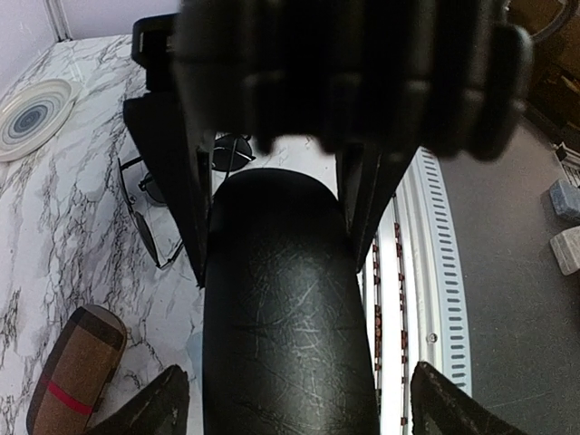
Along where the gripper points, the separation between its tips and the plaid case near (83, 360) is 7.0 centimetres.
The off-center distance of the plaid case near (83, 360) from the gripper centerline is 18.1 centimetres to the left.
